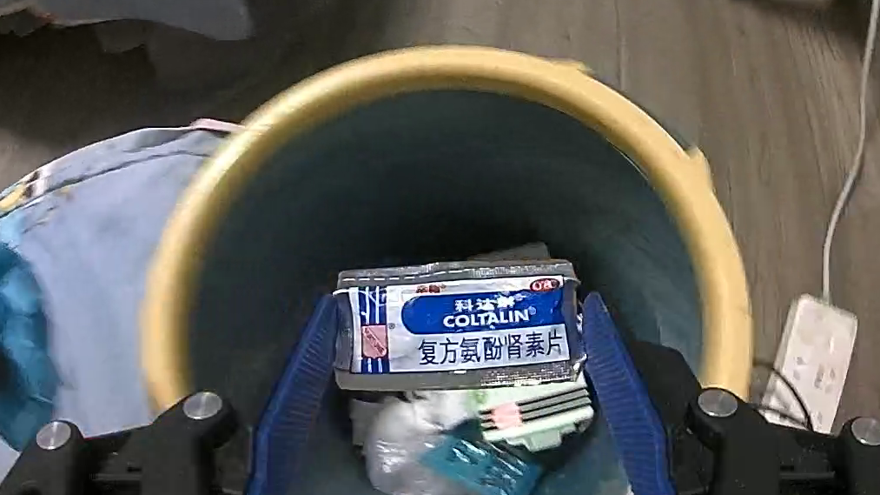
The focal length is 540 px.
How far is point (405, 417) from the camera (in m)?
0.334
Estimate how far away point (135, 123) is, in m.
0.603
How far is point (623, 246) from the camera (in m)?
0.286
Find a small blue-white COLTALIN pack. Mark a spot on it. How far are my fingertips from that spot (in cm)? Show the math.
Where the fingertips would meet: pixel (464, 319), depth ≈ 12.9 cm
Small blue-white COLTALIN pack: pixel (446, 323), depth ≈ 11.4 cm
Ahead = object depth − fingertip depth = 11.4 − 12.9 = -1.5 cm
Right of the fingertips ≈ -0.4 cm
Down from the fingertips ≈ -0.3 cm
Total distance = √(ahead² + right² + down²) = √((-1.5)² + (-0.4)² + (-0.3)²) = 1.6 cm
